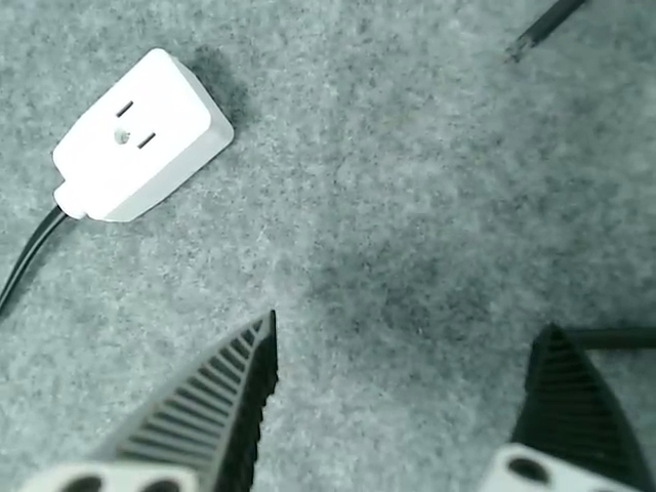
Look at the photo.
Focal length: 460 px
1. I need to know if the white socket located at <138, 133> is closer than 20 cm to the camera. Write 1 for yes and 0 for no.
1
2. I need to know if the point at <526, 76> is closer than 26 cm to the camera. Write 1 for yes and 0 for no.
1
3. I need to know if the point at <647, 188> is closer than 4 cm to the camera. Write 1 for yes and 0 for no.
0
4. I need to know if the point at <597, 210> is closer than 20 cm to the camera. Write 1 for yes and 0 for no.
1
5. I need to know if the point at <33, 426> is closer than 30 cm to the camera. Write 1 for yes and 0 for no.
1
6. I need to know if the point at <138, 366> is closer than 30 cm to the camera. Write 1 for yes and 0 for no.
1
